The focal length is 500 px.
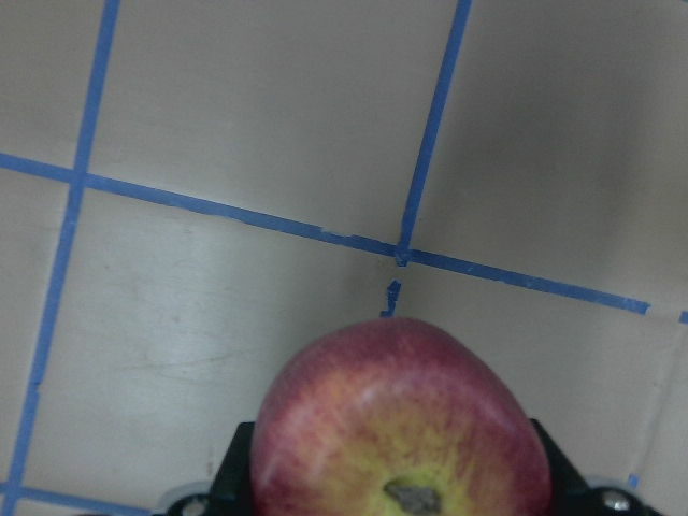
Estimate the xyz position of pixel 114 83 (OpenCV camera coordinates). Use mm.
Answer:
(-162, -124, 348)

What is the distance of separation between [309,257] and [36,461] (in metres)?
0.256

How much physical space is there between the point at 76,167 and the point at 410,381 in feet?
1.065

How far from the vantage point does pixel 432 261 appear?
382mm

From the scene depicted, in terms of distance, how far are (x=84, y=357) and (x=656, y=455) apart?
1.528 ft

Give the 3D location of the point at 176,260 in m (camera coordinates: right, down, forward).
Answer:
(-0.124, 0.001, 0.365)

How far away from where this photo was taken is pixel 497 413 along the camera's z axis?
120 mm

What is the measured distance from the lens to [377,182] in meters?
0.371

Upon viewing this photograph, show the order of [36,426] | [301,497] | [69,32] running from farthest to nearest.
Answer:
[36,426] → [69,32] → [301,497]

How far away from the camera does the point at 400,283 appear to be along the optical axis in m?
0.382

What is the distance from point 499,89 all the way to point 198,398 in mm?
324

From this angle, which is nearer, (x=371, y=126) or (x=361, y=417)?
(x=361, y=417)

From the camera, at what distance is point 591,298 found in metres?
0.396

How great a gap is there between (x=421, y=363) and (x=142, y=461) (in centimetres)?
33.5

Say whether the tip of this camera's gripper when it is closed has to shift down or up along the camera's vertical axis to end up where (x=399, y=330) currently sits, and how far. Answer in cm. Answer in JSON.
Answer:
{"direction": "up", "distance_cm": 3.8}

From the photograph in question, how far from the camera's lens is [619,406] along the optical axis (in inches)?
16.11

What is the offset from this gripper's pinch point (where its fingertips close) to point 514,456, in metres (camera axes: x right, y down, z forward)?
(0.027, -0.011, -0.043)

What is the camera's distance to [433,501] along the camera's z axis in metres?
0.111

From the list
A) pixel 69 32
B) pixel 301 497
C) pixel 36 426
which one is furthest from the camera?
pixel 36 426

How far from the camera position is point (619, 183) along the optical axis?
0.388 metres

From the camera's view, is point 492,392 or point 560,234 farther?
point 560,234

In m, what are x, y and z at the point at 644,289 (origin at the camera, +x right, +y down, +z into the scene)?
(0.239, 0.024, 0.399)

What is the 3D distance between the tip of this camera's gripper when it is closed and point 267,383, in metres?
0.236

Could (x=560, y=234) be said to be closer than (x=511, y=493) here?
No

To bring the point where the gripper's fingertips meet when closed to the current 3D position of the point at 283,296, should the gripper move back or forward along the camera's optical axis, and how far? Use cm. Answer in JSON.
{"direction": "forward", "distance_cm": 21.5}

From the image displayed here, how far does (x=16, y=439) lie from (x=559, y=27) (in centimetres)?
50.7

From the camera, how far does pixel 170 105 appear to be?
1.157ft
